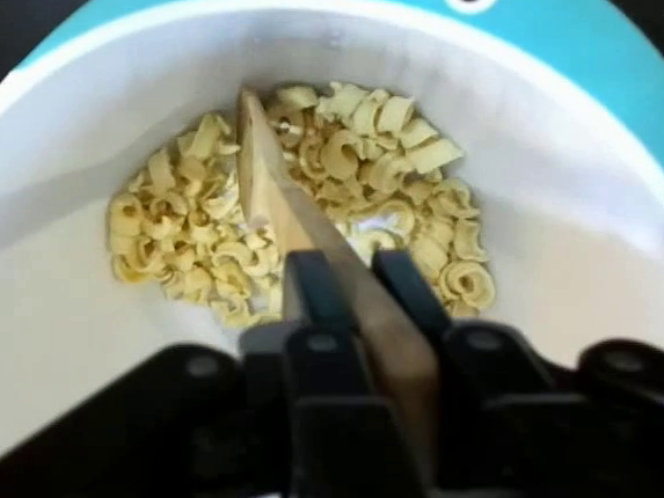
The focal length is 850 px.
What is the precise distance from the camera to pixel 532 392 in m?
0.116

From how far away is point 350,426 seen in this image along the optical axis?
0.334ft

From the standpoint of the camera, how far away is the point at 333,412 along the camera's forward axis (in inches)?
4.10

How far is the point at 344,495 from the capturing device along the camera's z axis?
0.090 meters

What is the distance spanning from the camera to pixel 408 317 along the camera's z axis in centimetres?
14.5

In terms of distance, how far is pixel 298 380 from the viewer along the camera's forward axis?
0.390 ft

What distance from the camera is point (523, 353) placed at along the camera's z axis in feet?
0.434

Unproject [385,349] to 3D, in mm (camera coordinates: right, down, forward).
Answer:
(8, 16, 135)

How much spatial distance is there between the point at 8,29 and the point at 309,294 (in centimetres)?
31.9

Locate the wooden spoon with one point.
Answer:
(312, 222)

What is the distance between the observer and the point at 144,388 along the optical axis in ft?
0.373

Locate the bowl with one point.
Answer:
(4, 324)

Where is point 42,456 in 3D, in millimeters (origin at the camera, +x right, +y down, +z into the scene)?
(-34, 25, 98)

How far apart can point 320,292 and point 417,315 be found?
17 millimetres

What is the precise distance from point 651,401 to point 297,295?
60mm
